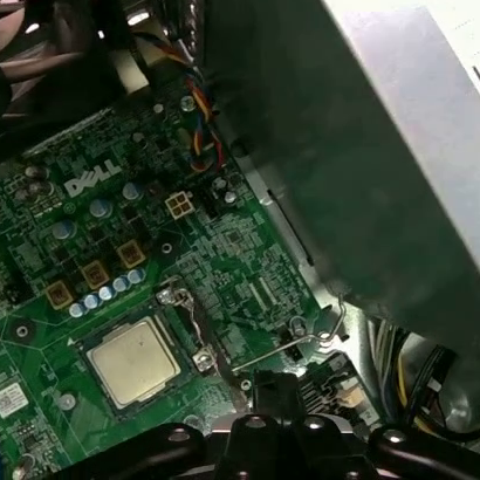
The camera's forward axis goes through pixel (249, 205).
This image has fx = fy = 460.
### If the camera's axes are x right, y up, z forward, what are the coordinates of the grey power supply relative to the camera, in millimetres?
36, 19, 88

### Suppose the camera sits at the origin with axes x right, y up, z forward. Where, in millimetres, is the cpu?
-54, -70, 209

